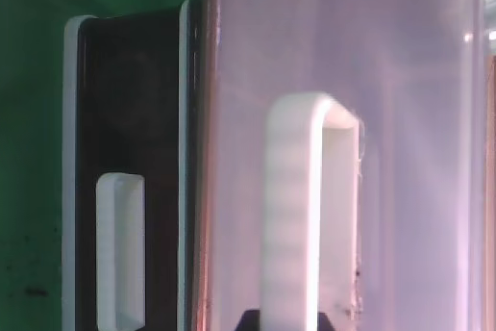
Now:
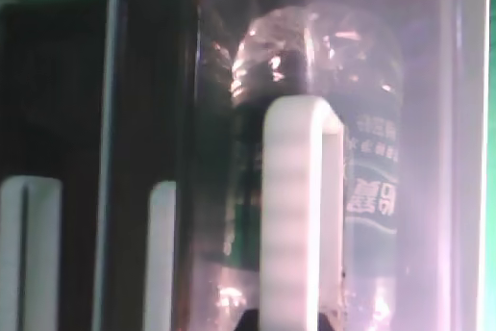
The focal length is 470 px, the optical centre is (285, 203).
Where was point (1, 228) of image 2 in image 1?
[98, 220]
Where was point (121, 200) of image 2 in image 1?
[199, 193]
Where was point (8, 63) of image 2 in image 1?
[92, 73]
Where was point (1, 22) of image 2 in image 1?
[84, 36]
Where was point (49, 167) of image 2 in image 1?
[133, 166]
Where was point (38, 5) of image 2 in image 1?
[117, 20]
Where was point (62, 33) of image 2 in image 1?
[140, 44]
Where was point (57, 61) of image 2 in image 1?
[136, 70]
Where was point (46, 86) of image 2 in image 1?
[127, 93]
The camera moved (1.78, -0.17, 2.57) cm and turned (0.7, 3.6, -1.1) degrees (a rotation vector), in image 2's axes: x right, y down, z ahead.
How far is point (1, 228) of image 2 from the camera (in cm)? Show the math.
Match in image 1: (98, 220)
Lens distortion: small
Without the rotation = (98, 220) rotated by (-0.7, -3.6, 1.1) degrees = (62, 222)
Shift in x = 62 - 1 = 61 px
Pixels from centre = 62 - 285 = -223 px
Depth = (focal length * move right - pixels from centre * move ahead) / shift = (470 * 1.78 - (-223) * 2.57) / 61 = (836.6 - (-573.11)) / 61 = 1409.71 / 61 = 23.1 cm
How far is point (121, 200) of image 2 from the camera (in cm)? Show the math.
Match in image 1: (199, 193)
Lens distortion: small
Without the rotation = (199, 193) rotated by (-0.7, -3.6, 1.1) degrees = (168, 197)
Shift in x = 168 - 121 = 47 px
Pixels from centre = 168 - 285 = -117 px
Depth = (focal length * move right - pixels from centre * move ahead) / shift = (470 * 1.78 - (-117) * 2.57) / 47 = (836.6 - (-300.69)) / 47 = 1137.29 / 47 = 24.2 cm
